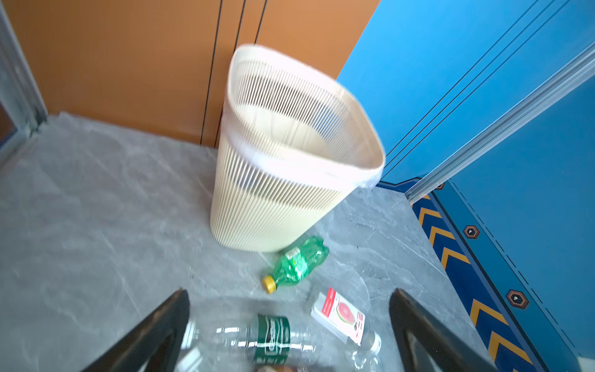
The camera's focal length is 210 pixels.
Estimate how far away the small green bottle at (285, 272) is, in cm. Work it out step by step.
True span ≈ 15.5 cm
Edge pixels: (265, 290), (323, 241)
Span in the image = √((323 − 265)² + (290 − 241)²) = 76 px
Distance from the camera = focal length × true span / span in the image = 210 × 15.5 / 76 = 42.8 cm
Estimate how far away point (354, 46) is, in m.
0.46
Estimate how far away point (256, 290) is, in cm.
42.0
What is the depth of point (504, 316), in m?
0.61
